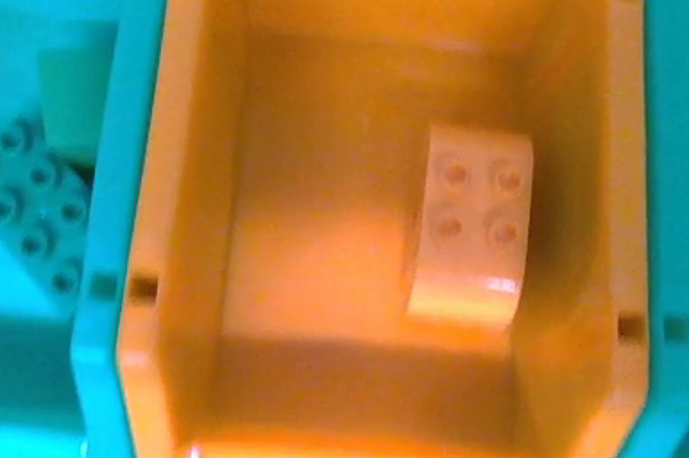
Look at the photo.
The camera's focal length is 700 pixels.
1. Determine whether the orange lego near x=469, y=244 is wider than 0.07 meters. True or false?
false
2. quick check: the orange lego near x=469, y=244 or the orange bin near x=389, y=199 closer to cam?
the orange lego
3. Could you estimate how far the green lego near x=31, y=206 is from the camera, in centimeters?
22 centimeters
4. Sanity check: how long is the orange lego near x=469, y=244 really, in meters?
0.06 meters
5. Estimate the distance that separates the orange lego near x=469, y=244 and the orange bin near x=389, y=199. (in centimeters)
5 centimeters
